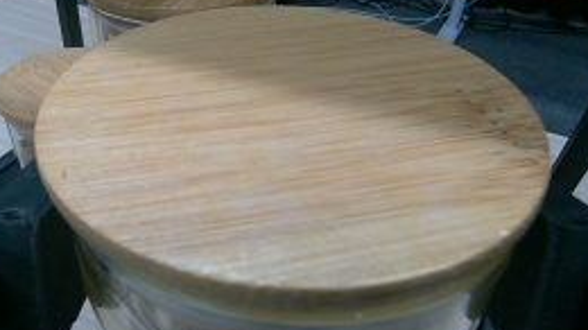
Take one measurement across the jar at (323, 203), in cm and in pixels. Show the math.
True span ≈ 5.9 cm
Endpoints: (55, 203), (541, 203)
Span in the image = 541 - 55 = 486 px
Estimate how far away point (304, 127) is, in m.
0.07
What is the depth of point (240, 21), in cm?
9.9
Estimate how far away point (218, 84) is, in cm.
8.0
